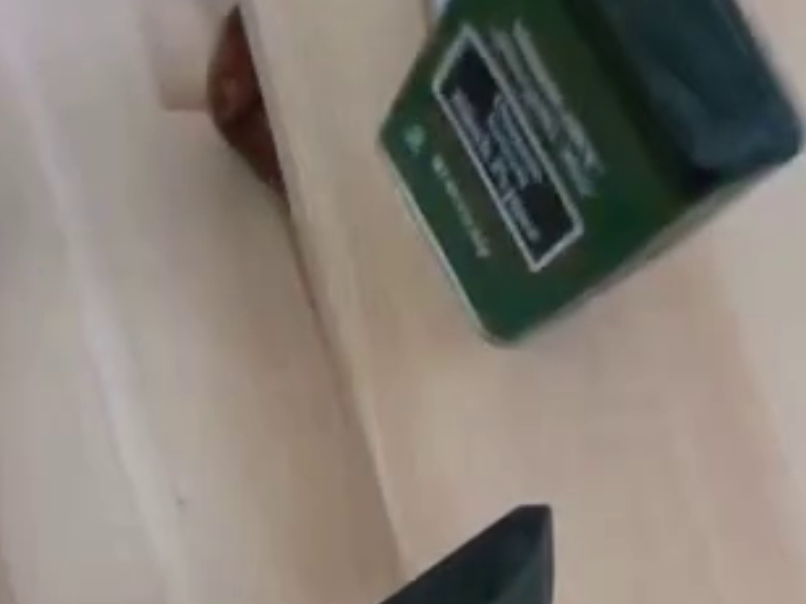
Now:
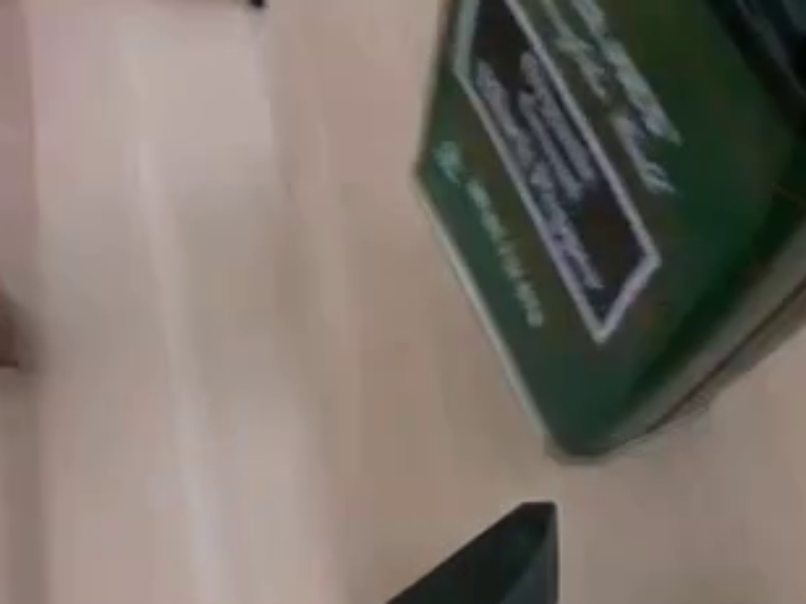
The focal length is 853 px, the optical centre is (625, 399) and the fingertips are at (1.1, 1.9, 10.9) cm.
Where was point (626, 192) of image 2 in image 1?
[563, 191]
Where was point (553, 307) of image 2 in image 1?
[498, 246]
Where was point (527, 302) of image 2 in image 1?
[477, 241]
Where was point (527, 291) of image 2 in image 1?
[477, 234]
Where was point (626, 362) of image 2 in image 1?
[551, 285]
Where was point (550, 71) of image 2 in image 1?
[516, 111]
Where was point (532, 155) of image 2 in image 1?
[491, 152]
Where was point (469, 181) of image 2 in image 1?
[432, 156]
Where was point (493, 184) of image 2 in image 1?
[454, 162]
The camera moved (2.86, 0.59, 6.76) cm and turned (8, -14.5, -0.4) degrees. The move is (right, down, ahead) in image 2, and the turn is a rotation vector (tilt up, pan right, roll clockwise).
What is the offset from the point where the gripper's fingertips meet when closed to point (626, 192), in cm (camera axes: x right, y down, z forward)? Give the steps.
Same point in image 1: (563, 191)
Lens distortion: small
With the camera's turn undone = (563, 191) rotated by (-8, 14.5, 0.4) degrees = (781, 313)
Disparity in x = 781 - 626 = 155 px
Pixels from centre = 781 - 625 = 156 px
Depth = (focal length · move right - pixels from centre · move ahead) / disparity = (853 · 2.86 - 156 · 6.76) / 155 = (2439.58 - 1054.56) / 155 = 1385.02 / 155 = 8.9 cm
Right of the camera = (x - centre x) · depth / focal length = (626 - 625) · 8.9 / 853 = 0.0 cm
Down from the camera = (y - centre y) · depth / focal length = (192 - 399) · 8.9 / 853 = -2.2 cm
Offset = (right, down, depth) - fingertips = (0.0, -2.2, 8.9) - (1.1, 1.9, 10.9) = (-1.1, -4.1, -2.0) cm
Between the fingers? no
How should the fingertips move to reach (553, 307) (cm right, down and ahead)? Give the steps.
Same point in image 1: (498, 246)
Lens distortion: small
With the camera's turn undone = (498, 246) rotated by (-8, 14.5, 0.4) degrees = (716, 368)
Disparity in x = 716 - 553 = 163 px
Pixels from centre = 716 - 625 = 91 px
Depth = (focal length · move right - pixels from centre · move ahead) / disparity = (853 · 2.86 - 91 · 6.76) / 163 = (2439.58 - 615.16) / 163 = 1824.42 / 163 = 11.2 cm
Right of the camera = (x - centre x) · depth / focal length = (553 - 625) · 11.2 / 853 = -0.9 cm
Down from the camera = (y - centre y) · depth / focal length = (307 - 399) · 11.2 / 853 = -1.2 cm
Offset = (right, down, depth) - fingertips = (-0.9, -1.2, 11.2) - (1.1, 1.9, 10.9) = (-2.0, -3.1, 0.3) cm
Between the fingers? no
